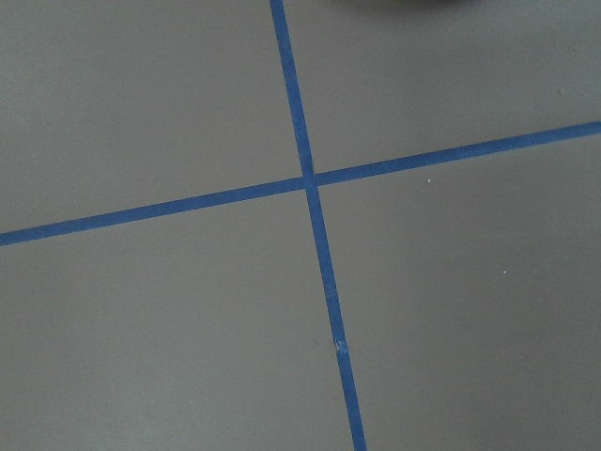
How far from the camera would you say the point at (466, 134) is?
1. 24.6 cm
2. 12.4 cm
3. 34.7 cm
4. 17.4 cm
3
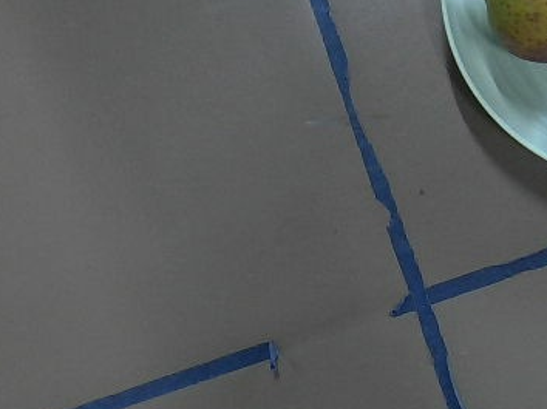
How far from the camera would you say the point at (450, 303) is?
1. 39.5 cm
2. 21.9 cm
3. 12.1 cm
1
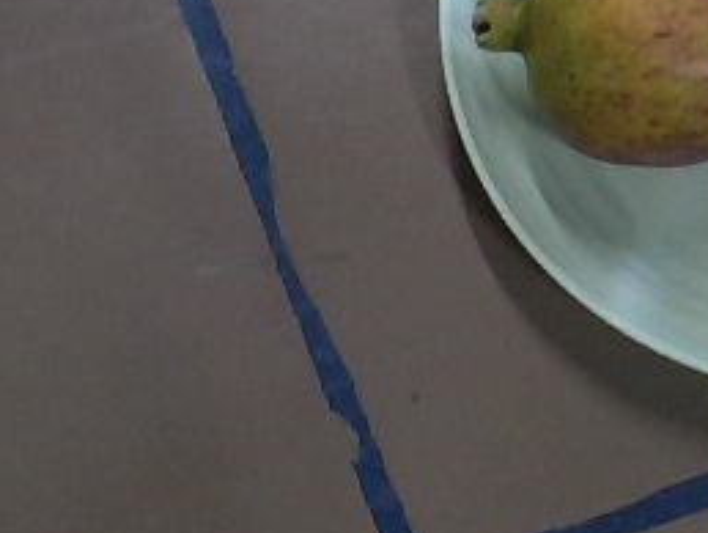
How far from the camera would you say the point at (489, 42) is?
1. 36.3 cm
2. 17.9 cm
1
